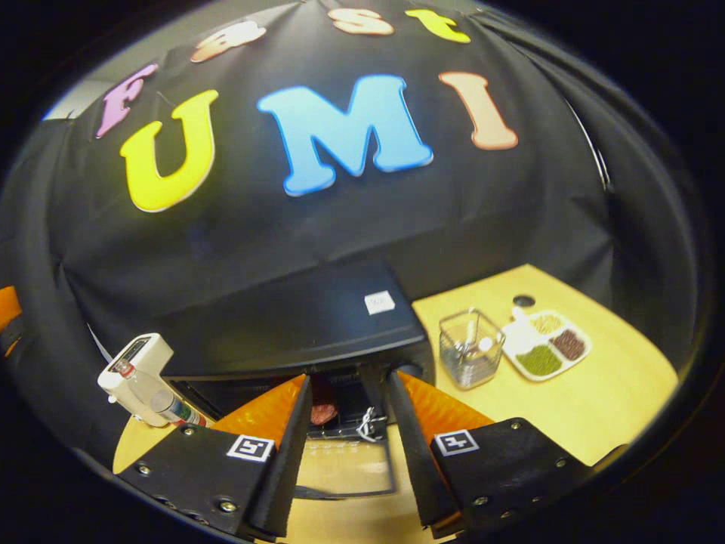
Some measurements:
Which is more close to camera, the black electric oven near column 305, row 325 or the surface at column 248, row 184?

The black electric oven near column 305, row 325

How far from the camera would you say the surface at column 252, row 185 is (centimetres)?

43.9 cm

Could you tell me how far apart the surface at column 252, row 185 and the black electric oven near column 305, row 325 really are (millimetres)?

364 mm

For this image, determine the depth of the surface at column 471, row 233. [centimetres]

54.4 cm

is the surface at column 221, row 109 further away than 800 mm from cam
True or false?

False

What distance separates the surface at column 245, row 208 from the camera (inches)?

17.8 in

